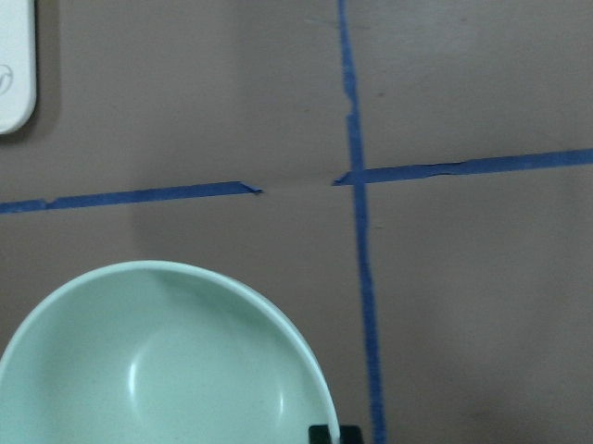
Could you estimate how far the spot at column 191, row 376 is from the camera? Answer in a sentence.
The spot at column 191, row 376 has a depth from the camera of 8.0 inches.
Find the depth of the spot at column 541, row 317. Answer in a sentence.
The range from the camera to the spot at column 541, row 317 is 11.3 inches.
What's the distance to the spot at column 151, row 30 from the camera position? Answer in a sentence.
From where the picture was taken, the spot at column 151, row 30 is about 13.8 inches away.
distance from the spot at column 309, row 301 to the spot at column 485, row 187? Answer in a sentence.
The spot at column 309, row 301 and the spot at column 485, row 187 are 5.9 inches apart.
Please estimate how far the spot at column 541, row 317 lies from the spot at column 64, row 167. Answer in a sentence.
From the spot at column 541, row 317 to the spot at column 64, row 167 it is 15.4 inches.
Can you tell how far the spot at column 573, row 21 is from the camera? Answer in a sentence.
From the lens, the spot at column 573, row 21 is about 11.0 inches away.
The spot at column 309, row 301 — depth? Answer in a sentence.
The distance between the lens and the spot at column 309, row 301 is 12.7 inches.
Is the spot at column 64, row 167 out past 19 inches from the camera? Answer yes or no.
No
